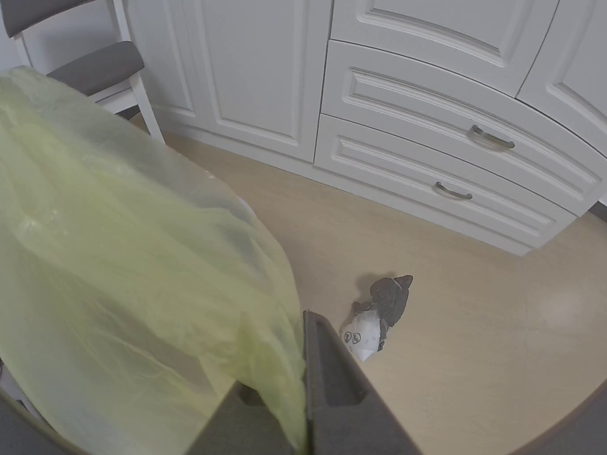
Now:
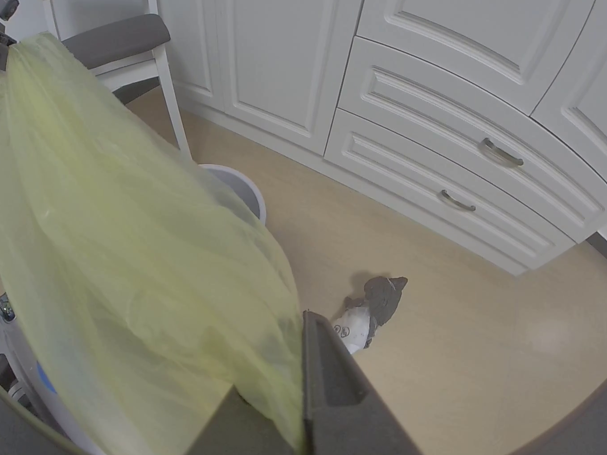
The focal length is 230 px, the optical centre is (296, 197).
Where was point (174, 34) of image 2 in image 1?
[148, 59]
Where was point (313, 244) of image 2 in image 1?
[314, 253]
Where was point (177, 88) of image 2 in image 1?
[158, 113]
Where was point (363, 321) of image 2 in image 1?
[373, 324]
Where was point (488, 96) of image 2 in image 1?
[471, 83]
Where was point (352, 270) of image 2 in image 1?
[356, 274]
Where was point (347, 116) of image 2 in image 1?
[332, 121]
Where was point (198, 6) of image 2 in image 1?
[170, 27]
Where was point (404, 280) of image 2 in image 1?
[409, 278]
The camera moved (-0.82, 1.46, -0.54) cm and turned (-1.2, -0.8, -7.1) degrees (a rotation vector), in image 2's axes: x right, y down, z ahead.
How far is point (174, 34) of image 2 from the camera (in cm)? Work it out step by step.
Match in image 1: (148, 59)
Lens distortion: too large to triangulate
Depth by eye ≈ 63.2 cm
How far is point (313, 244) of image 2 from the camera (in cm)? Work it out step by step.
Match in image 1: (314, 253)
Lens distortion: small
With the camera's turn undone = (314, 253) rotated by (1.2, 0.8, 7.1) degrees = (310, 250)
Shift in y = 250 - 244 = 6 px, too small to triangulate
Depth by eye ≈ 61.4 cm
